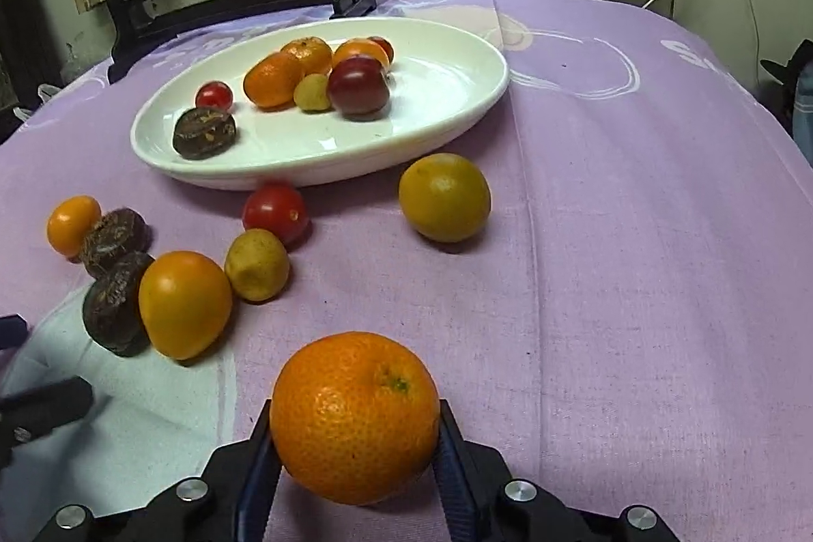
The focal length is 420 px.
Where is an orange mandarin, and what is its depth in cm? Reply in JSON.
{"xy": [353, 417], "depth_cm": 9.0}
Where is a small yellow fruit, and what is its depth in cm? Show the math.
Pixel: (257, 263)
Opposite edges: (242, 232), (272, 299)
Size in pixels = √((272 - 242)² + (299 - 232)²) = 73 px
True size ≈ 3.0 cm
Distance from the camera = focal length × true size / size in pixels = 420 × 3.0 / 73 = 17.3 cm
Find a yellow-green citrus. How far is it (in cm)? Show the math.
Pixel: (444, 197)
Opposite edges: (424, 157), (466, 240)
Size in pixels = √((466 - 424)² + (240 - 157)²) = 93 px
True size ≈ 3.8 cm
Distance from the camera = focal length × true size / size in pixels = 420 × 3.8 / 93 = 17.2 cm
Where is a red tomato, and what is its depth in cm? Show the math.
Pixel: (276, 211)
Opposite edges: (247, 198), (310, 225)
Size in pixels = √((310 - 247)² + (225 - 198)²) = 69 px
True size ≈ 3.1 cm
Distance from the camera = focal length × true size / size in pixels = 420 × 3.1 / 69 = 18.9 cm
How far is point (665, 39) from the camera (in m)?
0.299
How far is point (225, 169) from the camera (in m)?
0.177
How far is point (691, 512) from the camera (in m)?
0.091
